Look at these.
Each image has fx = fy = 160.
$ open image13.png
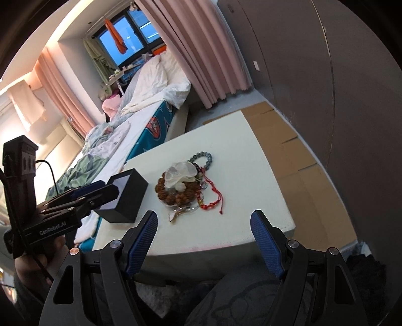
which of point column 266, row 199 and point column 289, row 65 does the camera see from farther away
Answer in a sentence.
Of point column 266, row 199 and point column 289, row 65, the camera is farther from point column 289, row 65.
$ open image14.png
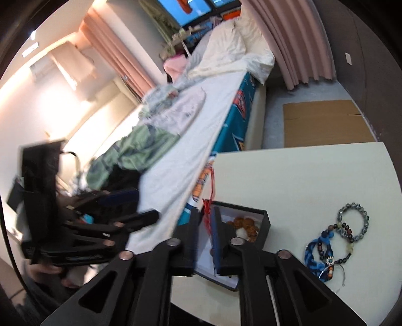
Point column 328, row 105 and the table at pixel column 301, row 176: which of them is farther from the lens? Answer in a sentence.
Of point column 328, row 105 and the table at pixel column 301, row 176, the camera is farther from point column 328, row 105.
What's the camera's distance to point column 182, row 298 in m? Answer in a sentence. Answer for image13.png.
By my estimate, point column 182, row 298 is 0.489 m from the camera.
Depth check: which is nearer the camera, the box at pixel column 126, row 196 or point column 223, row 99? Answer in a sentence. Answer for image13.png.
When the box at pixel column 126, row 196 and point column 223, row 99 are compared by distance to the camera, the closer is the box at pixel column 126, row 196.
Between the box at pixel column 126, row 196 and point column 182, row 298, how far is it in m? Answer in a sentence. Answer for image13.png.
The 3D distance between point column 182, row 298 and the box at pixel column 126, row 196 comes to 0.526 m.
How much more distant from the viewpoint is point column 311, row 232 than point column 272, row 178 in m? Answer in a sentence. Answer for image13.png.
Depth-wise, point column 311, row 232 exceeds point column 272, row 178 by 0.248 m.
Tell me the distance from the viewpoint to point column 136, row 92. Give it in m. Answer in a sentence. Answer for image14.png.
Point column 136, row 92 appears at a camera distance of 2.044 m.
